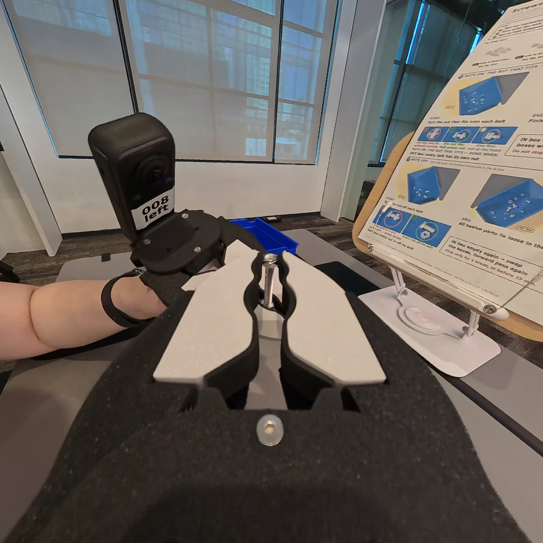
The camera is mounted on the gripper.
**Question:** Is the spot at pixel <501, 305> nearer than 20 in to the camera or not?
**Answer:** yes

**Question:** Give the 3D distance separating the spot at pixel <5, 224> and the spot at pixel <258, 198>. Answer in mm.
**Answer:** ~2480 mm

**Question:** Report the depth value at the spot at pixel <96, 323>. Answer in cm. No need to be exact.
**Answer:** ~31 cm

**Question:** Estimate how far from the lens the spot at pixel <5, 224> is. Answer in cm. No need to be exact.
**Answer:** ~191 cm

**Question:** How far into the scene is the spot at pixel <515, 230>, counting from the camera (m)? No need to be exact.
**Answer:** ~0.29 m

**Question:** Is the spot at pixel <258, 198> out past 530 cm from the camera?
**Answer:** no

